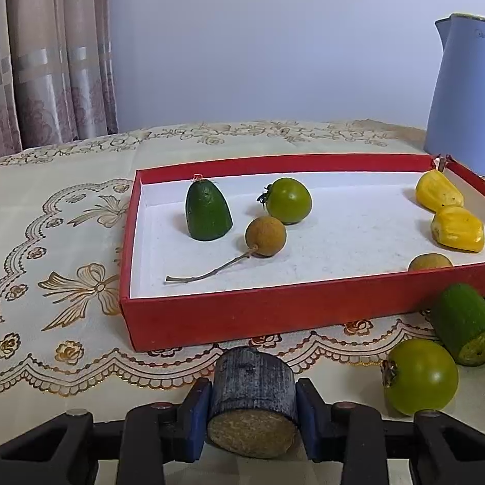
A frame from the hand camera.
**Is the small brown fruit near x=266, y=235 narrow enough for fingers limited to a 60 mm opening?**
Yep

**Is the dark green fruit near x=206, y=207 narrow enough to fit between gripper fingers that open to 60 mm?**
Yep

**would the small brown fruit near x=266, y=235 travel farther from the camera or closer to it on its way to the round green fruit near x=420, y=374?**
closer

**Compared with the red-walled tray near x=332, y=242, which side is the round green fruit near x=420, y=374 on in the image, left or right?**
right

**Benchmarked against the blue electric kettle near x=480, y=108, is the round green fruit near x=420, y=374 farther or closer from the viewer's standpoint?**
closer

**With the blue electric kettle near x=480, y=108 as reference, answer right or left: where is the red-walled tray near x=332, y=242 in the image?**
left

**Is the red-walled tray near x=332, y=242 on the right-hand or left-hand side of the dark green fruit near x=206, y=207 in this picture?**
right

**From the camera's point of view, does the blue electric kettle near x=480, y=108 need to move closer or farther to get to the dark green fruit near x=206, y=207?**
closer

